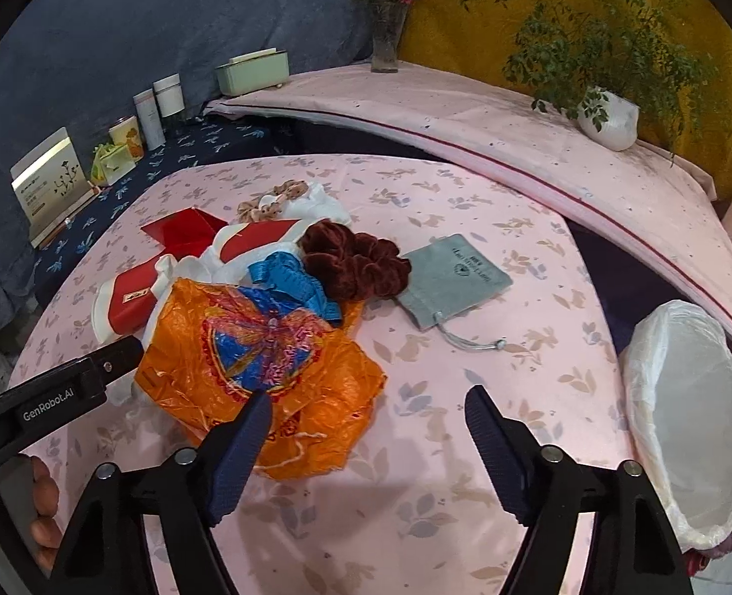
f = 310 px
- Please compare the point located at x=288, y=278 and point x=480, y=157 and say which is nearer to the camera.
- The point located at x=288, y=278
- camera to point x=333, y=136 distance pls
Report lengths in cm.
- 58.0 cm
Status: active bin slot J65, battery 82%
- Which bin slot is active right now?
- Slot J65
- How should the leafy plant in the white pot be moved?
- Hold it by the pot and keep it upright, without pulling on the leaves.
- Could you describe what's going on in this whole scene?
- A black two-fingered gripper is held over a table covered in a pink leaf-patterned cloth, with a pile of bags, fabric items and red-and-white objects on it. Behind the table are a dark patterned surface with bottles and small boxes, and a pink-covered ledge with a plant in a white pot. A bin with a white liner stands at the right.
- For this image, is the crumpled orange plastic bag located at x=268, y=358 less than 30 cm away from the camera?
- Yes
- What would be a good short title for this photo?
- Gripper over a cluttered pink table
